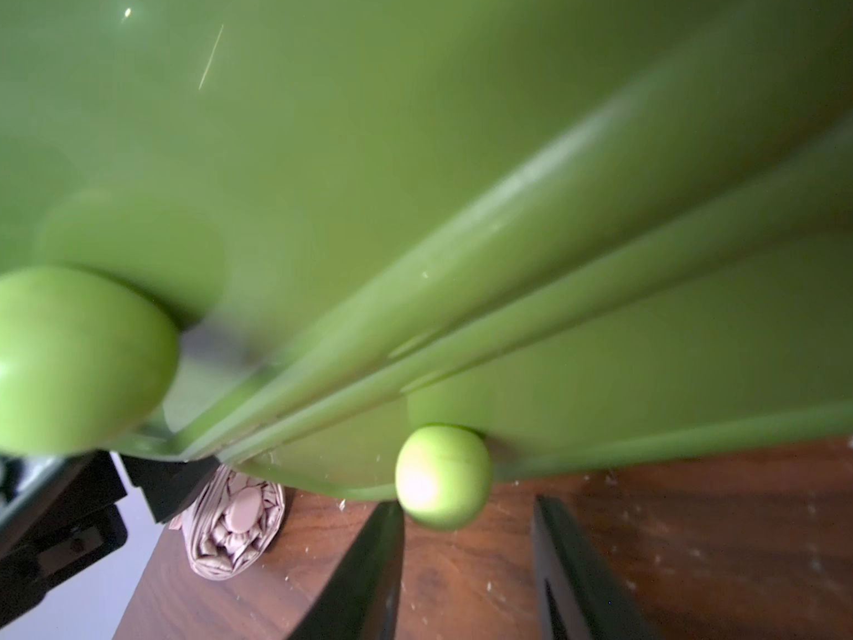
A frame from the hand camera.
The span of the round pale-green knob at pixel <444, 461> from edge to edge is 2.2 cm.
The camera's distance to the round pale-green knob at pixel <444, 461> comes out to 8.0 cm.
